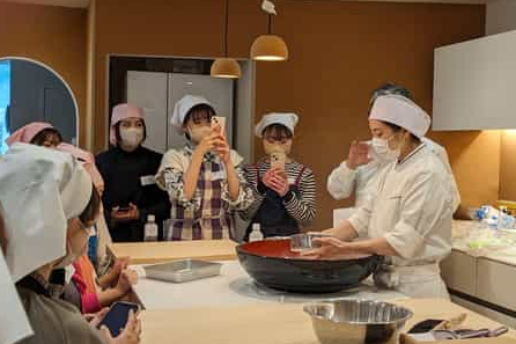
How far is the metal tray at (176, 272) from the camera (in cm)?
252.1
